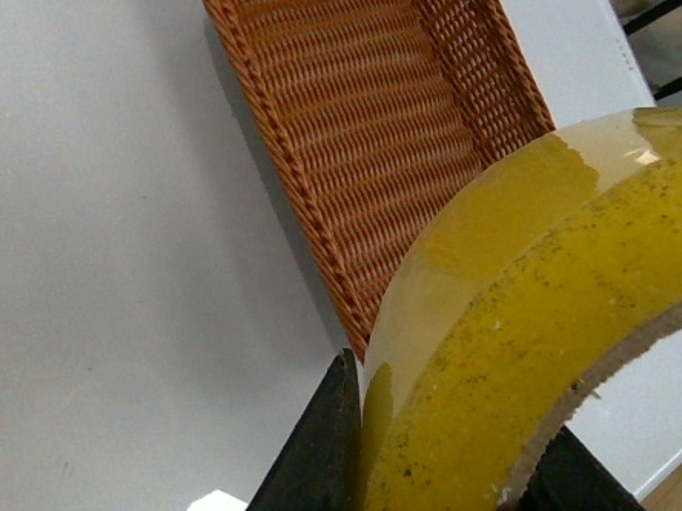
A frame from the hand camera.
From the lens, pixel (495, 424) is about 2.5 in away.
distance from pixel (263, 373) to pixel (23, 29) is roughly 10.6 in
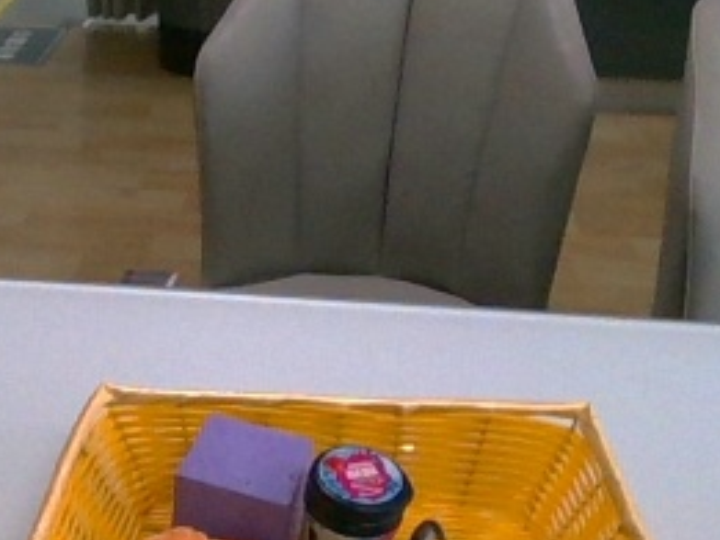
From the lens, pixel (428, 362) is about 31.6 in away.
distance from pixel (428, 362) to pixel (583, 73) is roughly 18.4 in
